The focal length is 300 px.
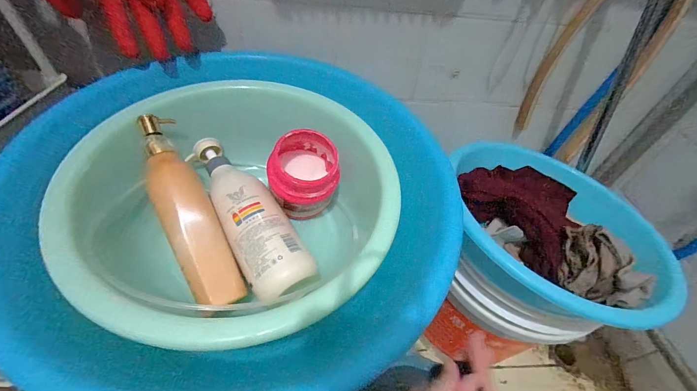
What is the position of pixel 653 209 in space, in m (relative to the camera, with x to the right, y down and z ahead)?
(0.620, 0.028, 0.614)

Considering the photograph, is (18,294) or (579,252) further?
(579,252)

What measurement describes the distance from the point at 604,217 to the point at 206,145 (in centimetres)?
65.8

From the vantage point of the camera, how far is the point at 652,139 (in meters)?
0.61

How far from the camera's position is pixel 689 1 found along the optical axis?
446 millimetres

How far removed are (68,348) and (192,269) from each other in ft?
0.39

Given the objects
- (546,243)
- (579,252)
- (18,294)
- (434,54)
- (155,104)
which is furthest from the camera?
(434,54)

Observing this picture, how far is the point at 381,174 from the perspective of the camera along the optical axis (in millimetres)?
374

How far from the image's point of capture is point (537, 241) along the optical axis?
48.4 cm

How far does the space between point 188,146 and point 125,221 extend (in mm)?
144

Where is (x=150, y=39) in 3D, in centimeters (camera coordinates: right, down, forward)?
(-25.3, -19.9, 38.4)

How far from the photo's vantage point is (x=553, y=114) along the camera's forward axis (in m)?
0.62

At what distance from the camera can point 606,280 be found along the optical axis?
1.336 feet

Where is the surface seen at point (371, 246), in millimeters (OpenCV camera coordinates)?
(24, 53, 313)

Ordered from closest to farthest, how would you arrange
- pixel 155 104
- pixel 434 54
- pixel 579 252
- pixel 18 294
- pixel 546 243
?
pixel 18 294
pixel 155 104
pixel 579 252
pixel 546 243
pixel 434 54

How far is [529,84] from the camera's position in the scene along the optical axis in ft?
1.85

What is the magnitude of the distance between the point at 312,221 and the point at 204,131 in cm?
21.1

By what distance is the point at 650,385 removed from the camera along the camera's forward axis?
24.45 inches

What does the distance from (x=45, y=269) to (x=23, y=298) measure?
32 mm

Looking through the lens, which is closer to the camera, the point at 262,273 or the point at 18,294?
the point at 18,294

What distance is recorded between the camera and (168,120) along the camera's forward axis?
39.3 cm

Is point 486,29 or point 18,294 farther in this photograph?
point 486,29

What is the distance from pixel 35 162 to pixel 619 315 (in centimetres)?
64.1
